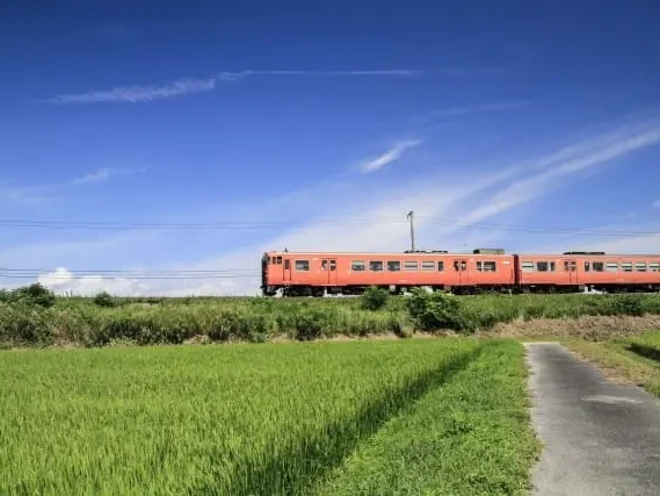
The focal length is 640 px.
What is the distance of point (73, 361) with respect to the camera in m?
18.7

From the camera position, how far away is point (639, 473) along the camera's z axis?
6.79 metres

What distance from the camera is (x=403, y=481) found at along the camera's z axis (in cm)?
619

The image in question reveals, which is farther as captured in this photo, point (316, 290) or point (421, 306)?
point (316, 290)

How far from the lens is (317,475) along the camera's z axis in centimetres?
633

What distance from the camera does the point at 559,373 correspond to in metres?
16.6

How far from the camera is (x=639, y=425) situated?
9.34 m

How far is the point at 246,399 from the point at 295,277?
29.7 m

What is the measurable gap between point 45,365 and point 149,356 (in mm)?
3170

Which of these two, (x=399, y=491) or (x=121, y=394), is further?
(x=121, y=394)

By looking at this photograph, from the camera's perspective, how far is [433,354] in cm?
1795

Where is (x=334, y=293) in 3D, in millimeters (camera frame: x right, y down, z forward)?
(302, 2923, 41030)

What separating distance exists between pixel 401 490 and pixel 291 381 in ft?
21.3

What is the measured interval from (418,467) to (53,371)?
12.3m

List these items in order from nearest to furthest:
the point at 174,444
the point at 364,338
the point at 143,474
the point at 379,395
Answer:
the point at 143,474
the point at 174,444
the point at 379,395
the point at 364,338

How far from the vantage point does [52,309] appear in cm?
3176

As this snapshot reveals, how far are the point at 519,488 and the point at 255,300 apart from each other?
31.0m

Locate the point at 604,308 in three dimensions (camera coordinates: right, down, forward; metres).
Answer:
(16.22, 3.57, 37.37)

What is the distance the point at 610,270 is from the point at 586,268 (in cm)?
194

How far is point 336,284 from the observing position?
4015 cm

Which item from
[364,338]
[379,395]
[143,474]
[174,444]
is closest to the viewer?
[143,474]

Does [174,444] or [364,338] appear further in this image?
[364,338]

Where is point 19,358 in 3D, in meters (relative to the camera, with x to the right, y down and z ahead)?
(-10.13, 3.60, 20.87)
